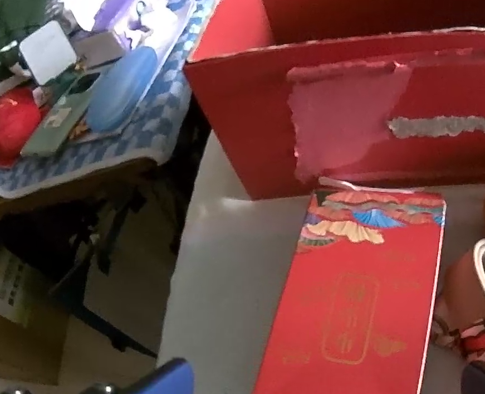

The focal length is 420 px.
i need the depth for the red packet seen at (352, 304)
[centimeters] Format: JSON {"result_cm": 20.1}
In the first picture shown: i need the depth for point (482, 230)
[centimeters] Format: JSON {"result_cm": 24.1}
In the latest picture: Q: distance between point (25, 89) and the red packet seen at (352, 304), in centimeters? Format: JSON {"result_cm": 61.8}
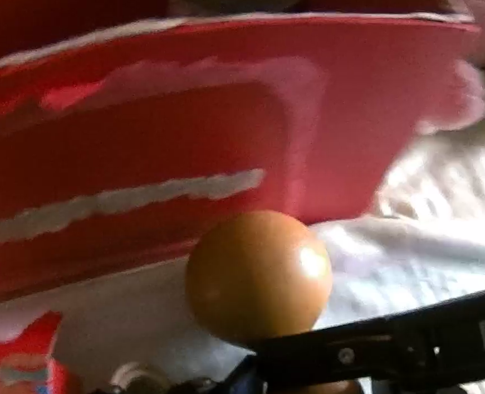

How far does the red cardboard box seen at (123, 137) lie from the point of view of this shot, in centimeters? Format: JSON {"result_cm": 11.4}
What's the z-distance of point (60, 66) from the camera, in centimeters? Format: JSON {"result_cm": 8.7}
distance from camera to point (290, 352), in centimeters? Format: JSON {"result_cm": 11.8}
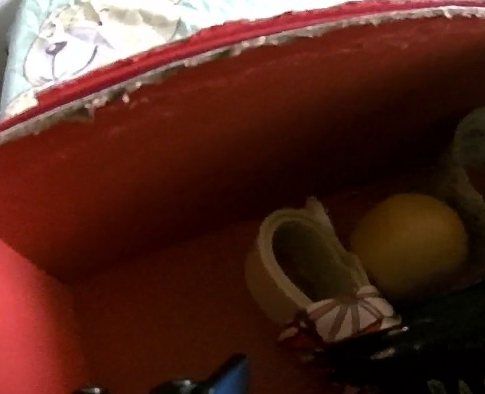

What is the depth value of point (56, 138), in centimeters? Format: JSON {"result_cm": 12.4}
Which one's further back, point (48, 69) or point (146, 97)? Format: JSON {"result": "point (48, 69)"}
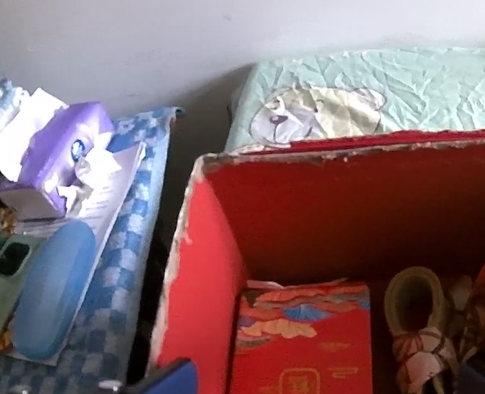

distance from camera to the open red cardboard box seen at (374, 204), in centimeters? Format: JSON {"result_cm": 23.5}
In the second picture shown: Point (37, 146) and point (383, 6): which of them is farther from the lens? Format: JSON {"result": "point (383, 6)"}
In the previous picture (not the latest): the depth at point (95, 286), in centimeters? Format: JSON {"result_cm": 22.5}
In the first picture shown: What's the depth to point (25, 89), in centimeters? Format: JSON {"result_cm": 59.3}
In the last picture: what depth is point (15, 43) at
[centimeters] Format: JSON {"result_cm": 60.8}
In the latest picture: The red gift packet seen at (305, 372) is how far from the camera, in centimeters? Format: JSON {"result_cm": 21.5}
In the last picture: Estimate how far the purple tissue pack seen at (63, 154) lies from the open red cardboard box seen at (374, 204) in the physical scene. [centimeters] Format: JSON {"result_cm": 39.1}
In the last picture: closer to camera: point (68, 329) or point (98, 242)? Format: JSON {"result": "point (68, 329)"}
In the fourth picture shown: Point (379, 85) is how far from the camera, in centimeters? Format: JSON {"result_cm": 48.8}
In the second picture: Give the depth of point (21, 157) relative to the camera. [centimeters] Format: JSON {"result_cm": 10.4}
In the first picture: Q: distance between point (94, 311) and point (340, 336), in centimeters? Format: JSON {"result_cm": 80.1}
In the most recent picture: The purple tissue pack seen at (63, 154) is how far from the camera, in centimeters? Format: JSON {"result_cm": 47.7}
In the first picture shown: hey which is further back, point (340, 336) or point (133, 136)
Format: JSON {"result": "point (133, 136)"}
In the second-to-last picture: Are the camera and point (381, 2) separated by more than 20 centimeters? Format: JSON {"result": false}
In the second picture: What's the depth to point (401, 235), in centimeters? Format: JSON {"result_cm": 21.2}
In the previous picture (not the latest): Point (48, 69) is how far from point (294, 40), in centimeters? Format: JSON {"result_cm": 27.8}
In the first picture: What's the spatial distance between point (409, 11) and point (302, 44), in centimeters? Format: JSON {"result_cm": 22.1}
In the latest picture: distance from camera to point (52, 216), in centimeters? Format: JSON {"result_cm": 47.9}
